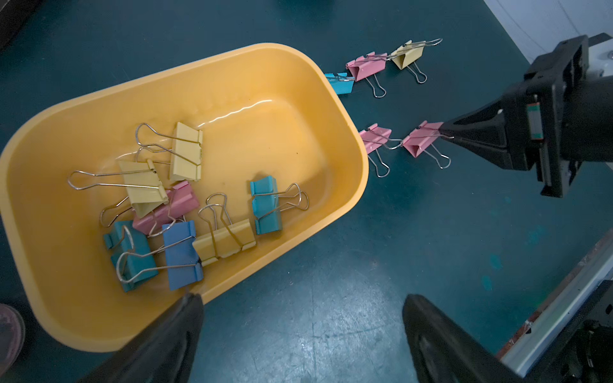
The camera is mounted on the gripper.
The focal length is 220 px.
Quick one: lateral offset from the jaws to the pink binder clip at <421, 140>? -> Right 14.7 cm.
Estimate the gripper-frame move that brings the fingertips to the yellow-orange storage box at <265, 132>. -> Left 4.2 cm / up 2.8 cm / forward 18.0 cm.
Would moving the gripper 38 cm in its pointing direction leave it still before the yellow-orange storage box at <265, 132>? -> No.
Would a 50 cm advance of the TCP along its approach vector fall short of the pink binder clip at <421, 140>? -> No.
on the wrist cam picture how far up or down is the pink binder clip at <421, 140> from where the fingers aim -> Up 1.4 cm.
